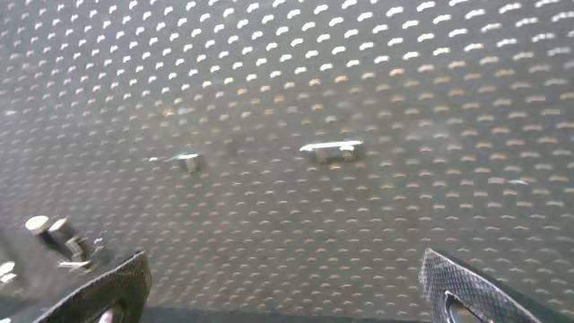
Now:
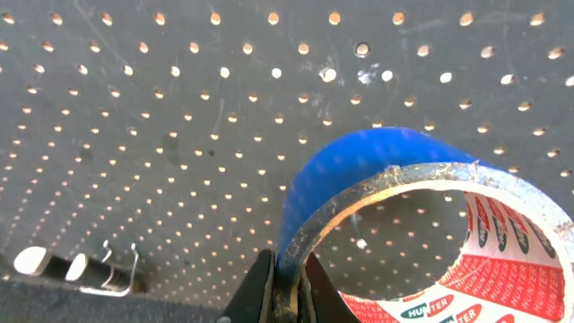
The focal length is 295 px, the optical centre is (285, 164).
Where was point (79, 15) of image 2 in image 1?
[87, 98]
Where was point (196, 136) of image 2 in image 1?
[131, 149]
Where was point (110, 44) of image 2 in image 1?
[97, 108]
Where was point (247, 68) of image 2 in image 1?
[146, 112]
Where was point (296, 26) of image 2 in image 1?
[159, 92]
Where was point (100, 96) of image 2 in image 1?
[92, 132]
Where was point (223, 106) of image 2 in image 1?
[140, 131]
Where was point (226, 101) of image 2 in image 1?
[141, 128]
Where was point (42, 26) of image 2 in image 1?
[74, 104]
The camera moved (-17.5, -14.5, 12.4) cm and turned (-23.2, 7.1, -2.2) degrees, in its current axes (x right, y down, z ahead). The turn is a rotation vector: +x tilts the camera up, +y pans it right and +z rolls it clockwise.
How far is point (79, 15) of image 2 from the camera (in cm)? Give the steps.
Match in image 1: (87, 98)
Lens distortion: small
Without the rotation = (87, 98) rotated by (23.2, -7.1, 2.2) degrees = (-20, -79)
Shift in x = -20 - 79 = -99 px
Pixels from centre = -20 - 285 = -305 px
Depth = (focal length * move right - pixels from centre * move ahead) / shift = (295 * (-17.5) - (-305) * 12.4) / (-99) = (-5162.5 - (-3782)) / (-99) = -1380.5 / (-99) = 13.9 cm
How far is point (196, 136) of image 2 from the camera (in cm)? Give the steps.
Match in image 1: (131, 149)
Lens distortion: small
Without the rotation = (131, 149) rotated by (23.2, -7.1, 2.2) degrees = (61, 4)
Shift in x = 61 - 196 = -135 px
Pixels from centre = 61 - 285 = -224 px
Depth = (focal length * move right - pixels from centre * move ahead) / shift = (295 * (-17.5) - (-224) * 12.4) / (-135) = (-5162.5 - (-2777.6)) / (-135) = -2384.9 / (-135) = 17.7 cm
